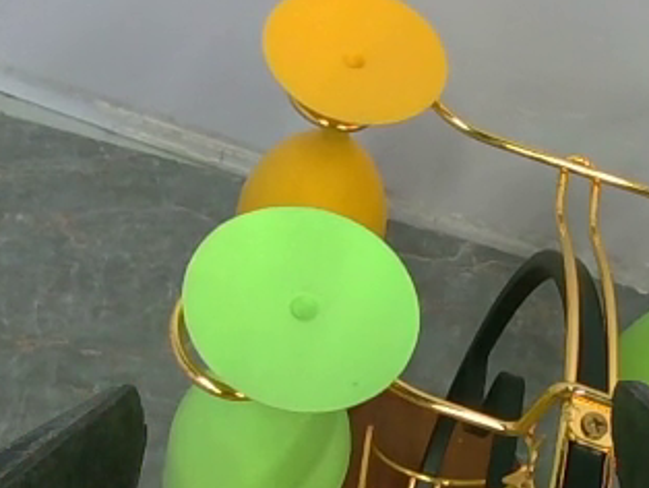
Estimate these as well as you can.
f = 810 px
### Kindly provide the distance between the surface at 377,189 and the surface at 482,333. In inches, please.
3.9 in

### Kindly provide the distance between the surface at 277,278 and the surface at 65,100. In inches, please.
17.4 in

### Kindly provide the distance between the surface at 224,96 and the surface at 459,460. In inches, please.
11.9 in

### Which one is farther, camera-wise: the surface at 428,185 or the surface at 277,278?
The surface at 428,185, by depth.

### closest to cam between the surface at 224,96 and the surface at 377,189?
I'd say the surface at 377,189.

